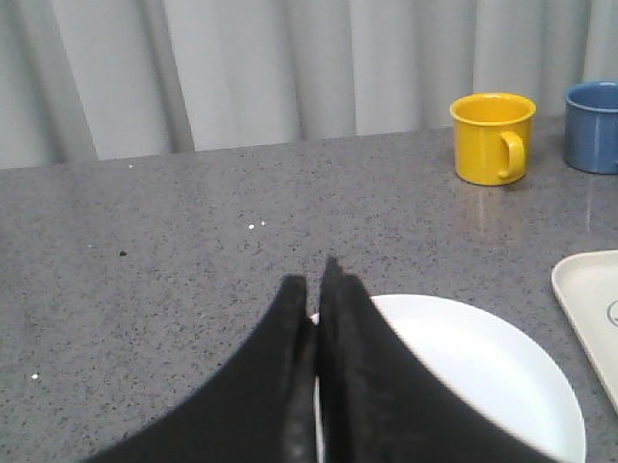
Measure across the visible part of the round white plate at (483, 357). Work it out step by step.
Physical span ≈ 14.1 cm
Edge pixels: (404, 295), (584, 437)
Span in the image = √((584 − 404)² + (437 − 295)²) = 229 px
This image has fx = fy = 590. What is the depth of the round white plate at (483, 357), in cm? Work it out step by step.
Depth = focal length × physical span / span in the image = 590 × 14.1 / 229 = 36.3 cm
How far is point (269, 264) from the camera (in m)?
0.496
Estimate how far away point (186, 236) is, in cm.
54.9
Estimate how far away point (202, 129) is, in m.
0.715
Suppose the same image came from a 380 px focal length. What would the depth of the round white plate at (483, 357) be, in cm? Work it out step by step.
Depth = focal length × physical span / span in the image = 380 × 14.1 / 229 = 23.4 cm
